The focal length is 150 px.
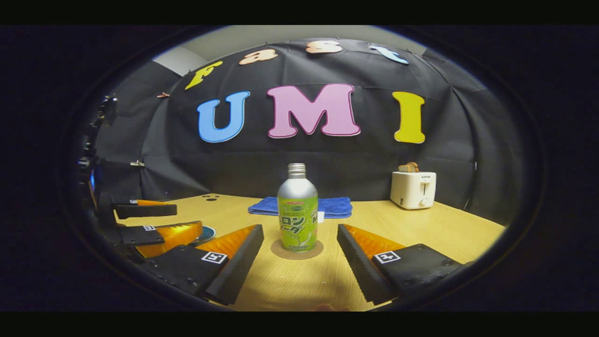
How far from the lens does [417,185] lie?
36.5cm

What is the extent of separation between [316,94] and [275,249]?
2.037 feet

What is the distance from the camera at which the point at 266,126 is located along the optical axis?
60.1cm

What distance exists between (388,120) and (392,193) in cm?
34.3

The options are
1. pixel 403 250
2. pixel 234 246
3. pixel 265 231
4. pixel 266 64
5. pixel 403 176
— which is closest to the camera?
pixel 403 250

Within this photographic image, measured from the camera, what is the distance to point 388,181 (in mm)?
566

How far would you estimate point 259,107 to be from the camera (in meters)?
0.584

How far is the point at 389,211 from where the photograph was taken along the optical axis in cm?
43.3

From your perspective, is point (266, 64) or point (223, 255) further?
point (266, 64)

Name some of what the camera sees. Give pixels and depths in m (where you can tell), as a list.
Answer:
- round cork coaster (297,256): 0.238 m
- silver-and-green metal water bottle (297,213)

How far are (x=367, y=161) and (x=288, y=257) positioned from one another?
1.633ft

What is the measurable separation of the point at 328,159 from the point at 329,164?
24 mm

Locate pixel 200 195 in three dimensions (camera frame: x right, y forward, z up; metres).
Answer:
(-0.602, 0.739, -0.158)

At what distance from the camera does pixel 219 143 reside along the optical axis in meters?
0.642

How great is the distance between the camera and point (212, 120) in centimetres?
59.7

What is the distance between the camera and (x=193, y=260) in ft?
0.199

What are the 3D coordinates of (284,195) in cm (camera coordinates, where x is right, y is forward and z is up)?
(-2.7, 23.6, -4.2)

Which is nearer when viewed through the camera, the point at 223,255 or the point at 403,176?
the point at 223,255
